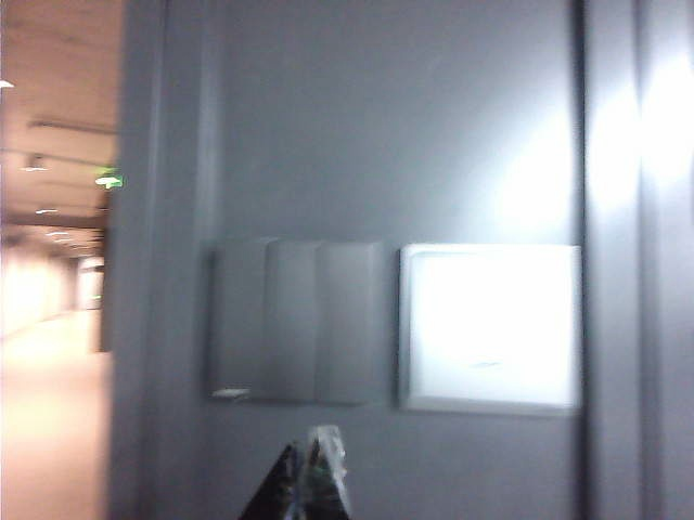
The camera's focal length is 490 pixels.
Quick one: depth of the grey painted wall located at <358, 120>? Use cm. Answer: 32.3 centimetres
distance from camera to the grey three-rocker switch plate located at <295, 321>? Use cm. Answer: 31.2 centimetres
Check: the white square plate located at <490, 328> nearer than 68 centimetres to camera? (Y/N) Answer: Y
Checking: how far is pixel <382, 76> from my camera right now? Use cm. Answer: 32.5 centimetres
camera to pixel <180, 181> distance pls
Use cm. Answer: 32.2 centimetres
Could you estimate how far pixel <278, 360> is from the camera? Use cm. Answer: 31.1 centimetres
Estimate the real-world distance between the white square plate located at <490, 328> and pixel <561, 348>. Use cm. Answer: 4.4 centimetres
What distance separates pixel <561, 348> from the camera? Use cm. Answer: 30.6 centimetres
